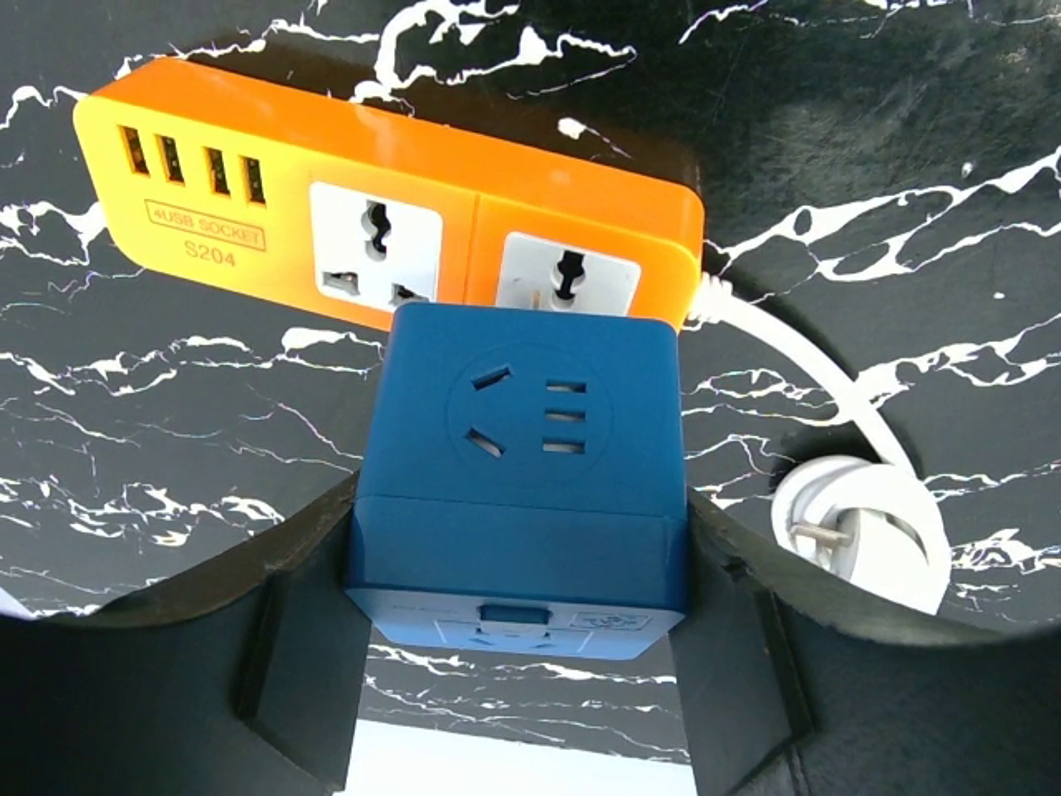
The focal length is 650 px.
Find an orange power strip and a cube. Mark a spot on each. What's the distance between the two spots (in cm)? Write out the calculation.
Orange power strip: at (383, 201), depth ≈ 15.5 cm
Cube: at (524, 466), depth ≈ 11.5 cm
Gap across the image ≈ 6.9 cm
Depth gap = 15.5 − 11.5 = 4.0 cm
Straight-line distance = √(gap across the image² + depth gap²) = √(6.9² + 4.0²) = 8.0 cm
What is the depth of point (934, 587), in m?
0.22
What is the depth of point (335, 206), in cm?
15.9
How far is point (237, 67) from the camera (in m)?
0.17
